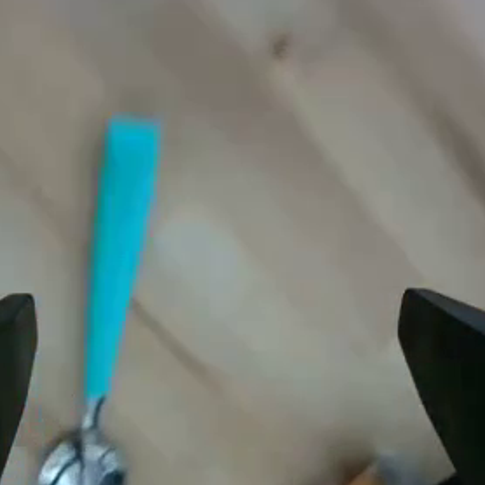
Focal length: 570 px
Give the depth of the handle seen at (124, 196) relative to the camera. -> 0.199 m
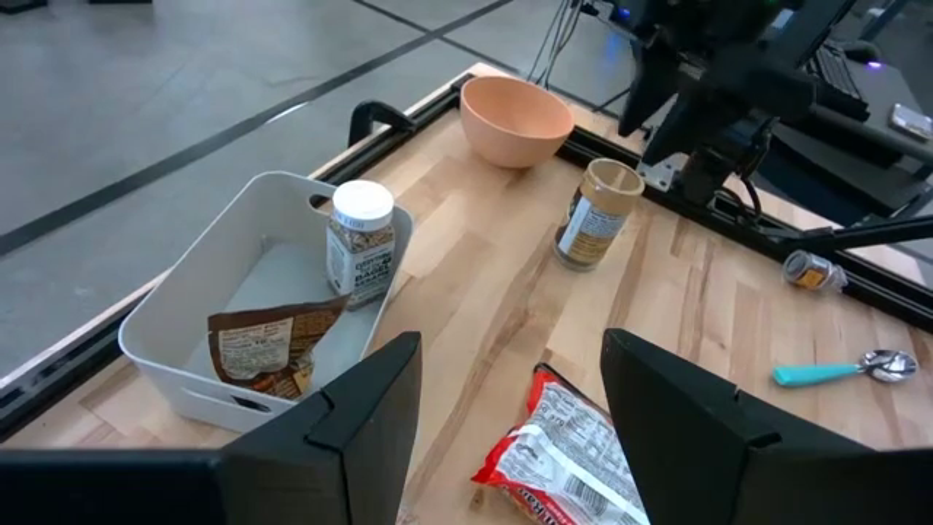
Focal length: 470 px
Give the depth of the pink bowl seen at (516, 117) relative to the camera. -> 0.655 m
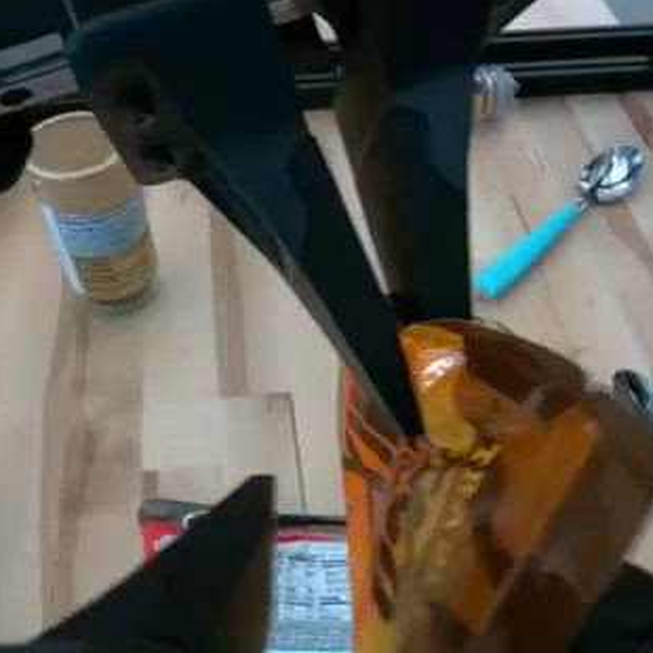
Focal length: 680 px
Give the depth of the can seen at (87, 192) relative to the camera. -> 0.362 m
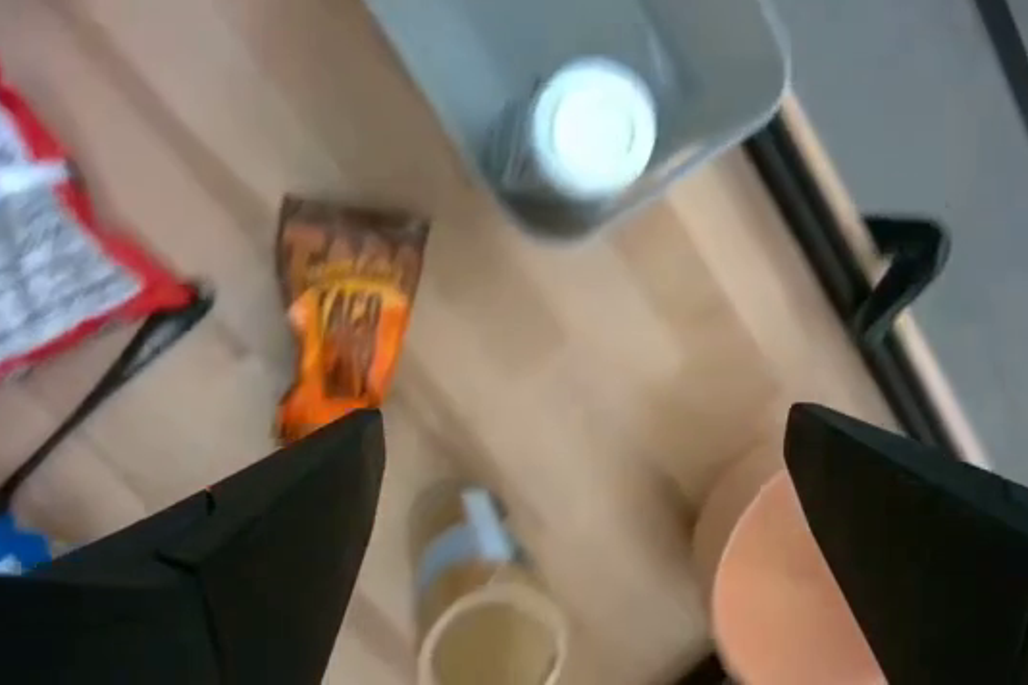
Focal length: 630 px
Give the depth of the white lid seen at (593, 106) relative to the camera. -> 0.217 m
